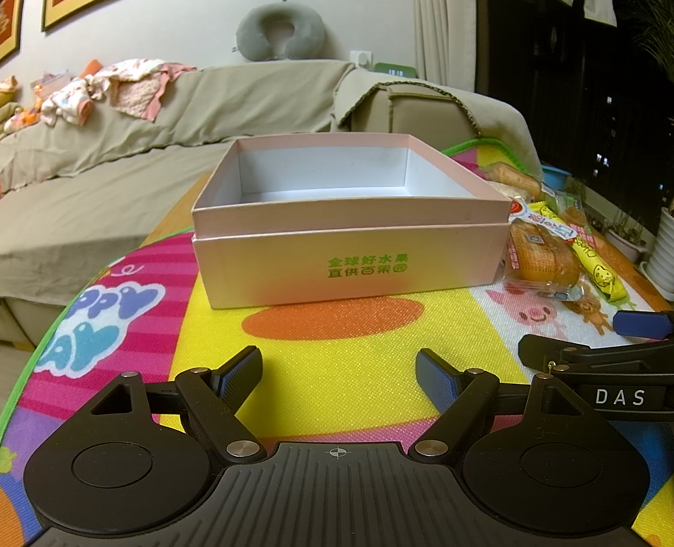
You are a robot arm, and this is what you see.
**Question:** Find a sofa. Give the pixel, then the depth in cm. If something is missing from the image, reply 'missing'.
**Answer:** (x=121, y=167), 76.6 cm

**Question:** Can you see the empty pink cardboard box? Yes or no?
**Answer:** yes

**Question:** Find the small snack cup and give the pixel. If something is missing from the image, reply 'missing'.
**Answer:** missing

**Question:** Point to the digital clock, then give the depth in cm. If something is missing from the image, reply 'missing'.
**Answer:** missing

